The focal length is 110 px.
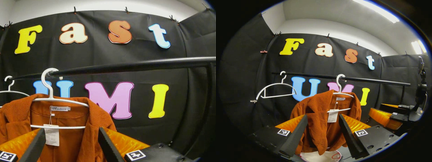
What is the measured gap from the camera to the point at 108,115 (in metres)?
0.319

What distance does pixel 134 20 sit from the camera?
892 mm

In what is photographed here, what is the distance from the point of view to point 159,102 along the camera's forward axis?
791 millimetres

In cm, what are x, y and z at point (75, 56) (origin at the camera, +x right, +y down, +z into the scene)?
(-23.3, -20.5, 77.8)

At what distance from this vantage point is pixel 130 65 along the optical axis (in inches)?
7.26

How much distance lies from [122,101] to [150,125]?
1.086 feet

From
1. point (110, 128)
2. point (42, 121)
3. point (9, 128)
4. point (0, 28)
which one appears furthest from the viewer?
point (0, 28)

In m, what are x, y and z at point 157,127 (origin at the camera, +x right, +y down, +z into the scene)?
(0.435, 0.410, 0.767)

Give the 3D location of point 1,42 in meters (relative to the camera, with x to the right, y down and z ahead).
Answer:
(-1.024, -0.467, 0.665)

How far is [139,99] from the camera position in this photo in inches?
30.63

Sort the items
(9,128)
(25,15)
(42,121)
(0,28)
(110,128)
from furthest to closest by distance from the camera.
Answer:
(25,15) > (0,28) > (110,128) > (42,121) > (9,128)

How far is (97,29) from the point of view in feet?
2.735

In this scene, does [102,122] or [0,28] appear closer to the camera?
[102,122]

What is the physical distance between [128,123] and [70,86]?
513mm

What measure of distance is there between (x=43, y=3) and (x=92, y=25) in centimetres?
131.5

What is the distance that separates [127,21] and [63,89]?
855 millimetres

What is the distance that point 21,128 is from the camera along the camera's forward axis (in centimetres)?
18.9

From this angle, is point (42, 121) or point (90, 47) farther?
point (90, 47)

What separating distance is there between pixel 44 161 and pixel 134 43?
3.229 ft

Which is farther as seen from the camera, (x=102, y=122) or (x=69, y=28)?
(x=69, y=28)

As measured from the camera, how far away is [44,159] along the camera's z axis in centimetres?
24.4

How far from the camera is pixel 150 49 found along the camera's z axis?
2.805ft

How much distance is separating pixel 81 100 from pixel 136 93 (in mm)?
557
